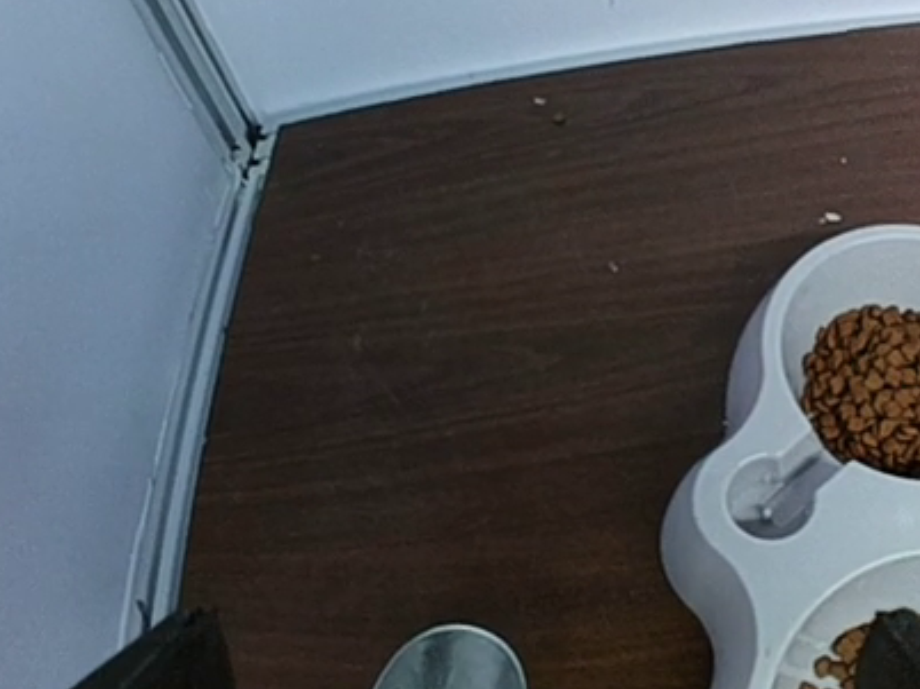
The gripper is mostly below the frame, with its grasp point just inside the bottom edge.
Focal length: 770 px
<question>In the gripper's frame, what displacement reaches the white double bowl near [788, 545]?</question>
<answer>right by 8.8 cm, down by 11.1 cm, forward by 13.0 cm</answer>
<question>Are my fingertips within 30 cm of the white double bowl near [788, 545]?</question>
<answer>yes</answer>
